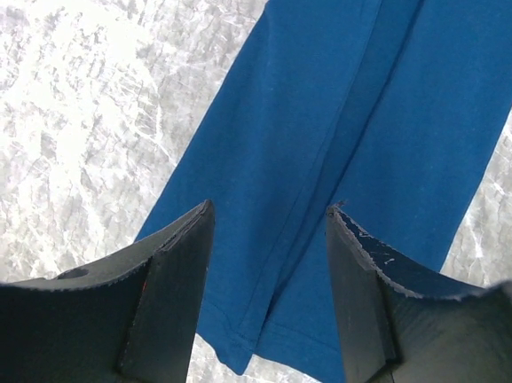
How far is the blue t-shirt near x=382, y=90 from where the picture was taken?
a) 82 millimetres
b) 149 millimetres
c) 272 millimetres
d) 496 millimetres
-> c) 272 millimetres
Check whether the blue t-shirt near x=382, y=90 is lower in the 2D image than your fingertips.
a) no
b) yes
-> a) no
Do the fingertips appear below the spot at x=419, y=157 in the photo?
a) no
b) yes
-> b) yes
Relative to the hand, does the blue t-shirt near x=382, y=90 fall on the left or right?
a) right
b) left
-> a) right
